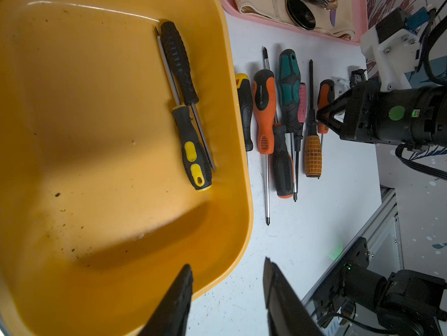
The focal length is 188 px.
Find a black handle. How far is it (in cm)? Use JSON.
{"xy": [178, 61], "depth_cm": 18.0}
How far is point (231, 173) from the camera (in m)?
0.184
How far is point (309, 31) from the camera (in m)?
0.302
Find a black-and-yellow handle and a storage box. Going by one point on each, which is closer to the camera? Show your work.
Black-and-yellow handle: at (194, 157), depth: about 18.7 cm
Storage box: at (77, 146), depth: about 15.4 cm
Compare the depths: 15.4 < 18.7
Closer: storage box
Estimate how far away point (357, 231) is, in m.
0.431
